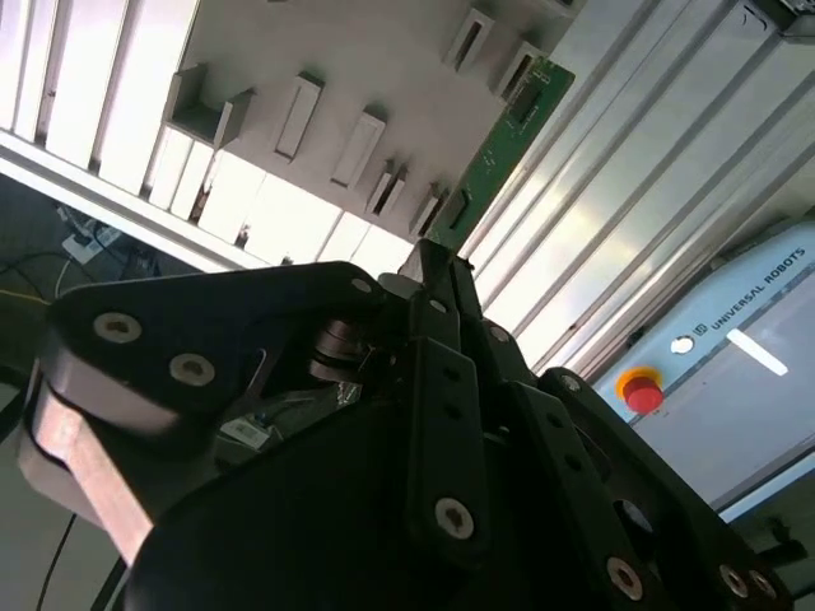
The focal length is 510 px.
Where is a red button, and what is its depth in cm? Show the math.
Location: (643, 395)
Edges: (632, 379), (652, 410)
Apparent span = sqrt((652 - 632)**2 + (410 - 379)**2) = 37 px
Actual span ~ 2.9 cm
Depth = focal length * actual span / apparent span = 510 * 2.9 / 37 = 40.0 cm
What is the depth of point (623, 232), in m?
0.39
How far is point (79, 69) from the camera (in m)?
0.34
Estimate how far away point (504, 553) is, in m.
0.07
